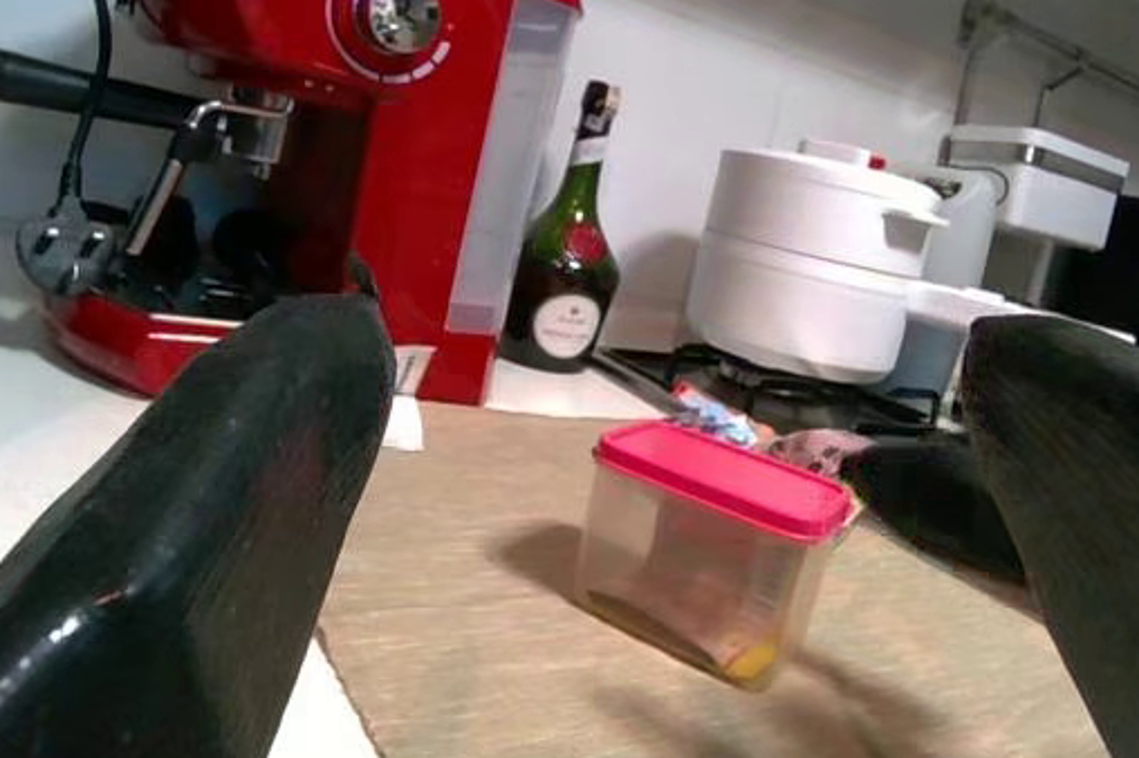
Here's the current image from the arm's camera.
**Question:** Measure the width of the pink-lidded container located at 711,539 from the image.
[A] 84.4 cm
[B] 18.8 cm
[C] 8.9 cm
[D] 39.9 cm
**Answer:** C

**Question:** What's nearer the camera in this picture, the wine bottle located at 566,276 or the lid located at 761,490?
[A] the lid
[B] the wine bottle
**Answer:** A

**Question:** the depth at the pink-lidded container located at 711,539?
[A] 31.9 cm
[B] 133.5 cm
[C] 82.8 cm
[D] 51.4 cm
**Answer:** A

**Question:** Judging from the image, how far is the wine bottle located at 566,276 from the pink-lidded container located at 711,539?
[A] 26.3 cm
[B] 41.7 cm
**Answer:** B

